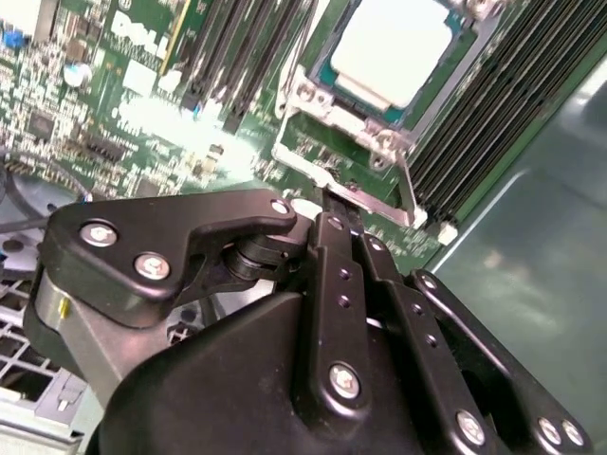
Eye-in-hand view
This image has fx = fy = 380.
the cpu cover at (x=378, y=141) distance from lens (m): 0.19
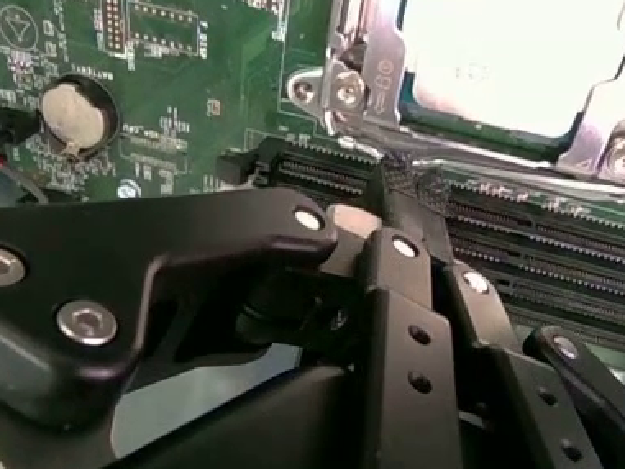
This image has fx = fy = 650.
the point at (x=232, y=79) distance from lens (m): 0.18
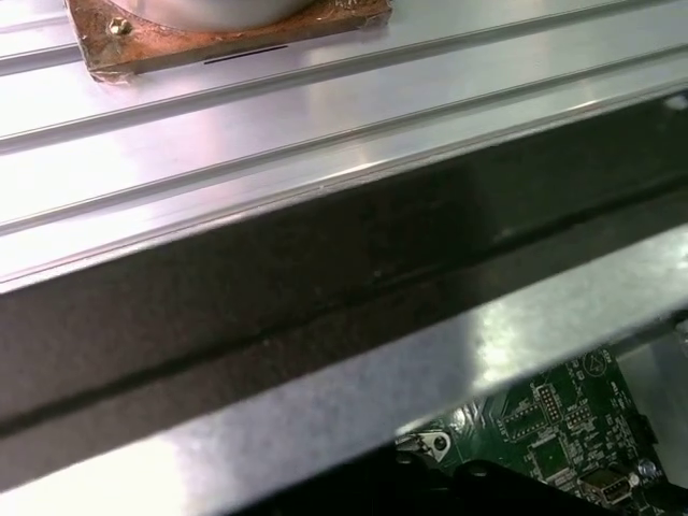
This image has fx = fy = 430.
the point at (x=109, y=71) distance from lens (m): 0.20
